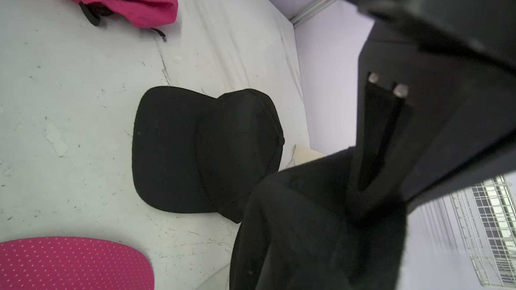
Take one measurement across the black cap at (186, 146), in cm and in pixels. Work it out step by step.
Actual span ≈ 20.1 cm
Edge pixels: (132, 138), (279, 161)
Span in pixels = √((279 − 132)² + (161 − 138)²) = 149 px
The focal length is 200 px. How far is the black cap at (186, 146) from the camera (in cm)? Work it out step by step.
Distance = focal length × actual span ÷ span in pixels = 200 × 20.1 ÷ 149 = 27.0 cm
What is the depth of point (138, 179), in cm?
23.9
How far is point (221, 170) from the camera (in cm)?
28.9
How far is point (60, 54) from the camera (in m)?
0.230
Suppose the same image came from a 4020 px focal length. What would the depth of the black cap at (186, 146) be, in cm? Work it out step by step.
Distance = focal length × actual span ÷ span in pixels = 4020 × 20.1 ÷ 149 = 542.3 cm
